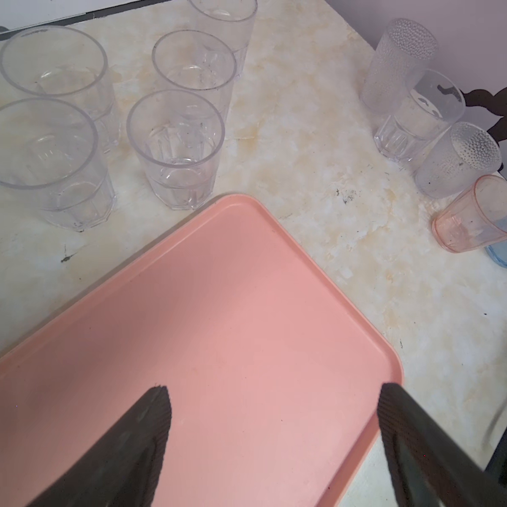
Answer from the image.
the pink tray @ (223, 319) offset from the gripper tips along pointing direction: 16.0 centimetres
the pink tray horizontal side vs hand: Left
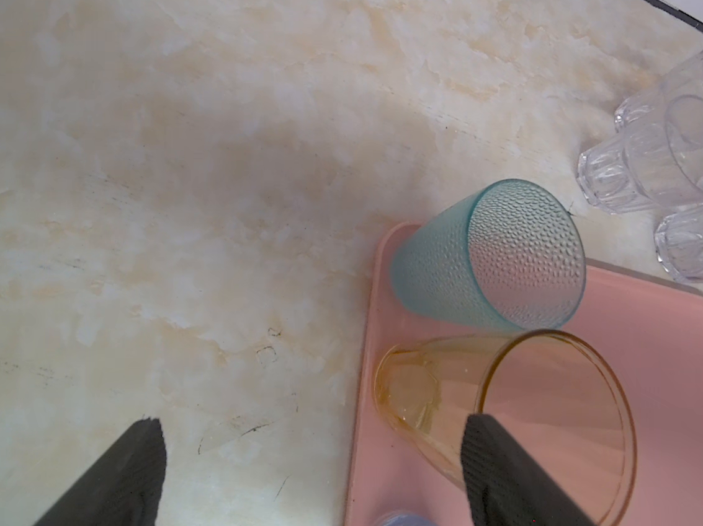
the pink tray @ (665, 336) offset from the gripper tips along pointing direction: 23.0 centimetres
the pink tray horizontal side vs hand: Right
